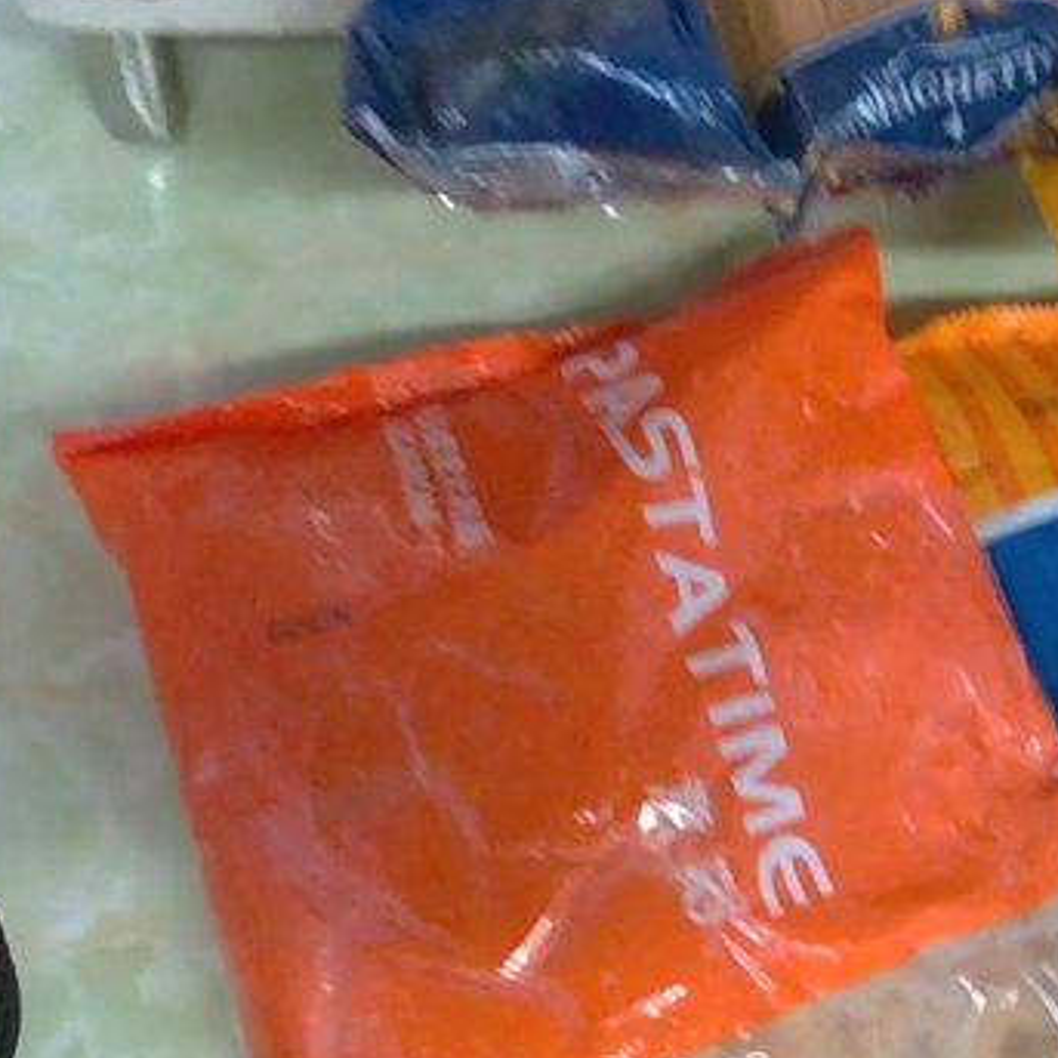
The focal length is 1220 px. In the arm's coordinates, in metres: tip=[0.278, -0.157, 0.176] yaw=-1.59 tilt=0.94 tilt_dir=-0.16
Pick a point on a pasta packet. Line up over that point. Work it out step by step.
Pasta packet: pixel (677, 896)
Where the gripper would land: (431, 984)
Gap right in the picture: about 0.041 m
Gap up in the picture: about 0.015 m
Picture right, in the arm's axes = (cos(yaw), sin(yaw)) = (cos(-1.59), sin(-1.59)) = (-0.019, -1.000)
Picture up, in the arm's axes = (-sin(yaw), cos(yaw)) = (1.000, -0.019)
Move = gap right * picture right + gap up * picture up = 0.041 * (-0.019, -1.000) + 0.015 * (1.000, -0.019) = (0.014, -0.041) m
Goal = tip + move = (0.278, -0.157) + (0.014, -0.041) = (0.292, -0.198) m
Distance to move = sqrt(0.014^2 + (-0.041)^2) = 0.043 m
Lined up to begin with (within 0.02 m)? 0.043 >= 0.02, so no
